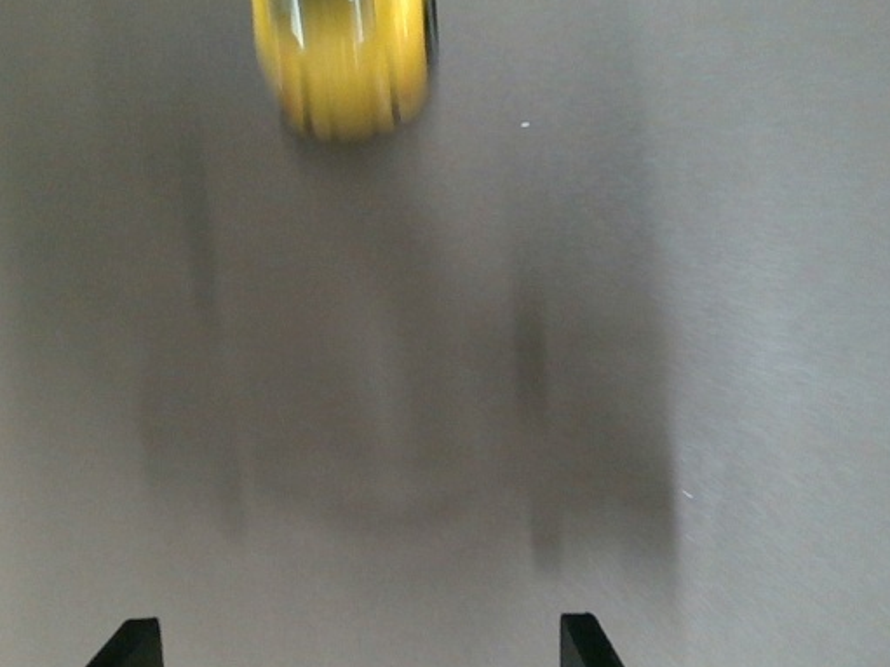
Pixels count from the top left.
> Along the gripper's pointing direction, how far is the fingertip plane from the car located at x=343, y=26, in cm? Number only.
1.6
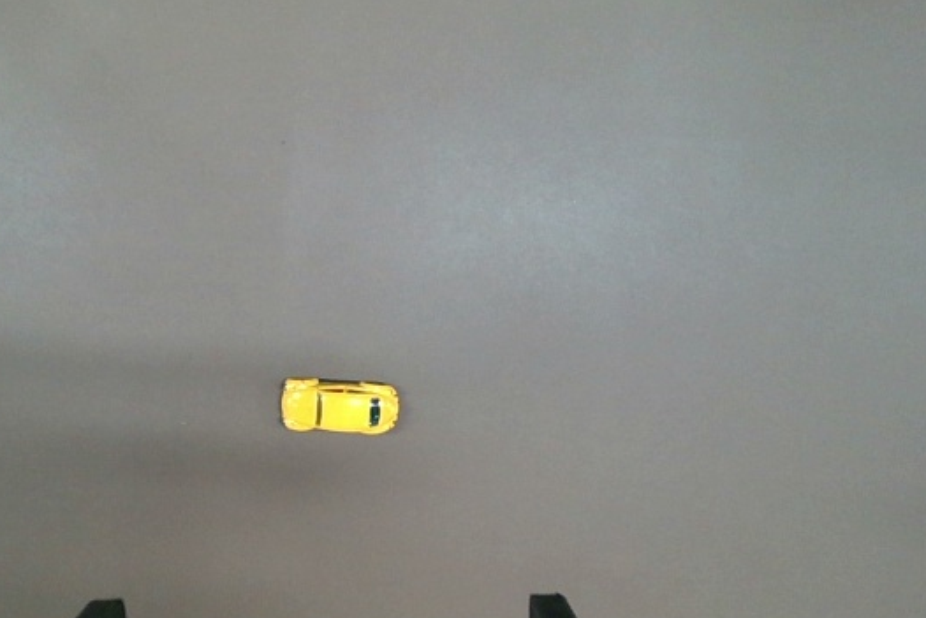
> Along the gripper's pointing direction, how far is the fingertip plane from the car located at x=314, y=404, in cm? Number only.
43.2
